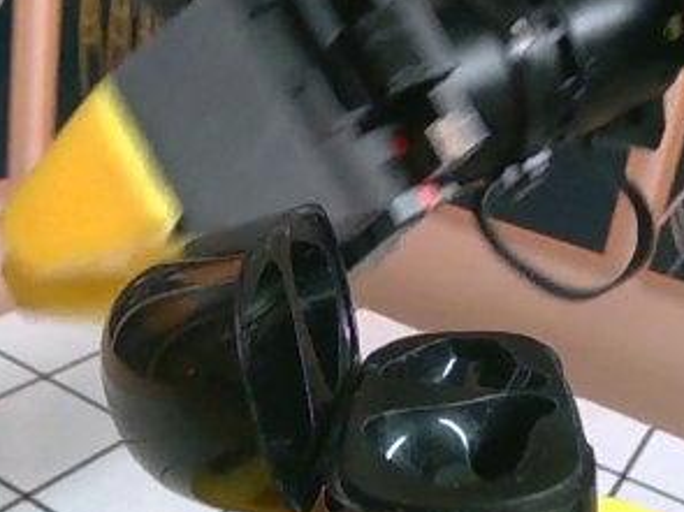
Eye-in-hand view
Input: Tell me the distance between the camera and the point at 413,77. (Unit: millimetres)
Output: 200
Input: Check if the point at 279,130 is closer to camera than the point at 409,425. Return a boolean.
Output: false
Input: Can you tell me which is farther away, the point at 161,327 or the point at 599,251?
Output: point at 599,251
